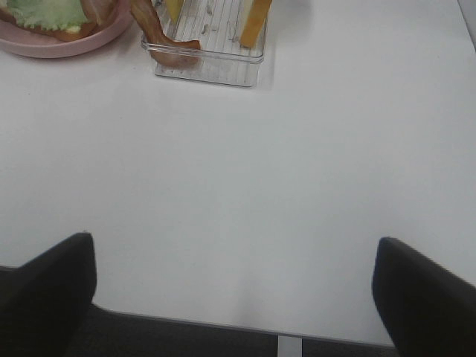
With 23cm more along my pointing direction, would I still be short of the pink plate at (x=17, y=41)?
Yes.
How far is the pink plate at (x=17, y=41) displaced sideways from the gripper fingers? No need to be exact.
Left by 10in.
